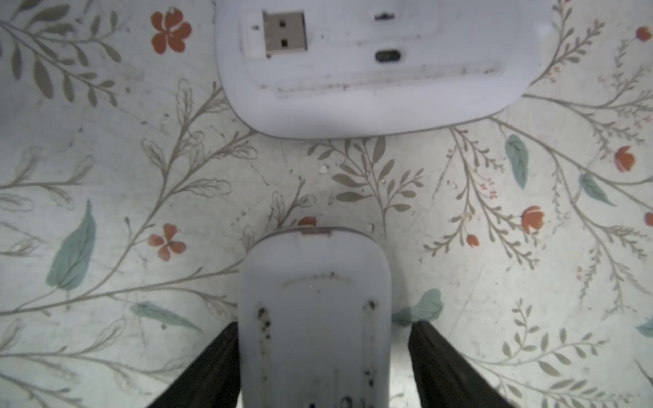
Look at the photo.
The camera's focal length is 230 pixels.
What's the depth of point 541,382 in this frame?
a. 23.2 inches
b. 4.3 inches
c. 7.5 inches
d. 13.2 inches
b. 4.3 inches
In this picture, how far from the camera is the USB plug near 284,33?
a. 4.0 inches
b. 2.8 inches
b. 2.8 inches
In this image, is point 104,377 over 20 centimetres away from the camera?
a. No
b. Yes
a. No
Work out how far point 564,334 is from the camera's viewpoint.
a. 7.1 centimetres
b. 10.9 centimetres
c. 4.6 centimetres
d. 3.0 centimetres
b. 10.9 centimetres
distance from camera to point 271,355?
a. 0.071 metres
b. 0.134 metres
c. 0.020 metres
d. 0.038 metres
a. 0.071 metres
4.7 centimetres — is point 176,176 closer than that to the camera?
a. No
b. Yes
a. No
